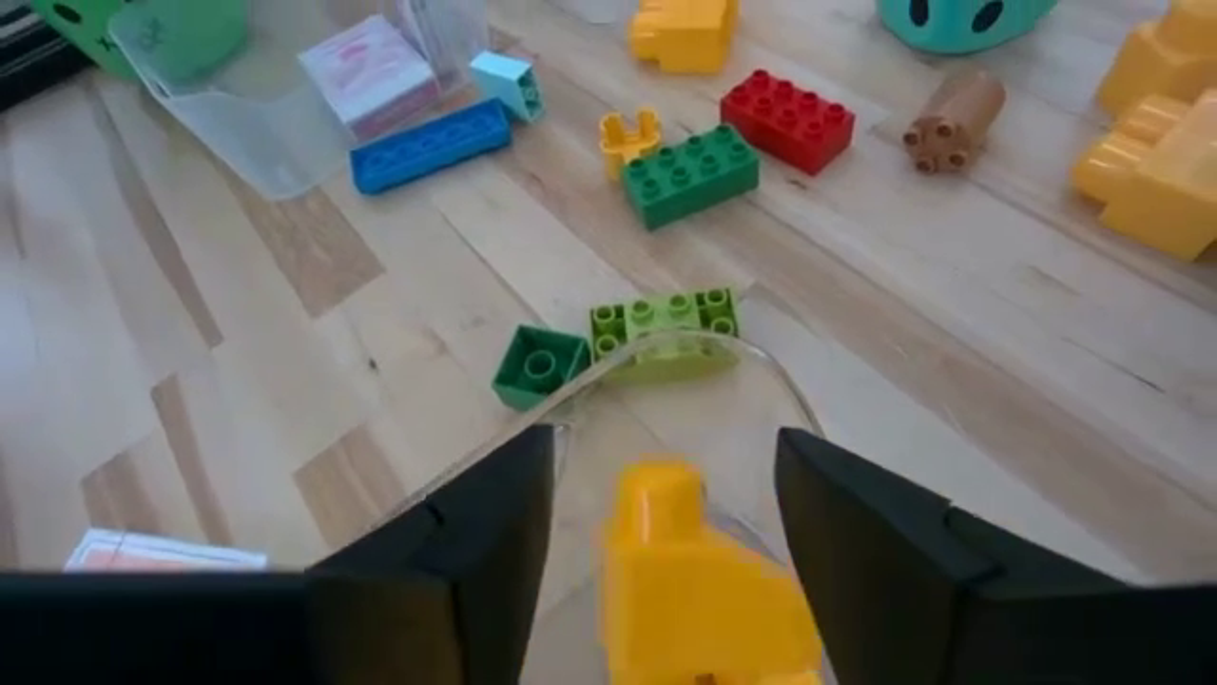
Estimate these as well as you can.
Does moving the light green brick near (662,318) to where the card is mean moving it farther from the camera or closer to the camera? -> farther
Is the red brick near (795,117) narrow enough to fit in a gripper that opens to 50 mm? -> yes
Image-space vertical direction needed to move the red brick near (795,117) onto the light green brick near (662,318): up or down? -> down
